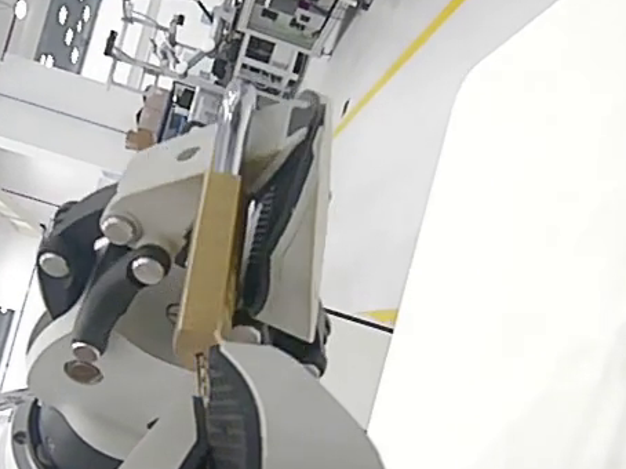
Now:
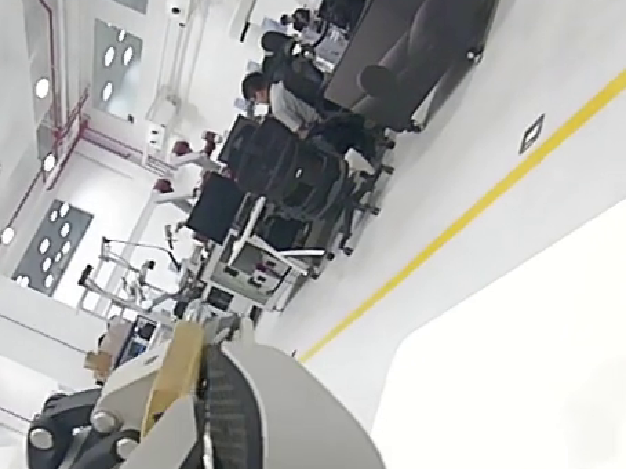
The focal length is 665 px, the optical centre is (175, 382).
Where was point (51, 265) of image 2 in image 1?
[74, 37]
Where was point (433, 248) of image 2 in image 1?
out of view
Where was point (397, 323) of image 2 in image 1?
[471, 43]
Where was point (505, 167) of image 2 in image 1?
out of view
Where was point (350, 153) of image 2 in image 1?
out of view
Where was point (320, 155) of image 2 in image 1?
out of view
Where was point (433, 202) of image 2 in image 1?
out of view
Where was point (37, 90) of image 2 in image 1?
out of view
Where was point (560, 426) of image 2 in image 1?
out of view
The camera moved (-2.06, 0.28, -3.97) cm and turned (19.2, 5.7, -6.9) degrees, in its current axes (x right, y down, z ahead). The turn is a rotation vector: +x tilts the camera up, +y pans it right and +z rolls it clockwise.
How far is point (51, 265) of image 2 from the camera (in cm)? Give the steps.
Match in image 1: (74, 37)
Lens distortion: small
With the camera's turn undone = (74, 37) rotated by (-19.2, -5.7, 6.9) degrees = (45, 270)
Shift in x = 45 - 51 = -6 px, too small to triangulate
Depth ≈ 714.8 cm
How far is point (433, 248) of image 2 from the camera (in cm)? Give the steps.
Match in image 1: out of view, so can't triangulate
Depth ≈ 284.9 cm
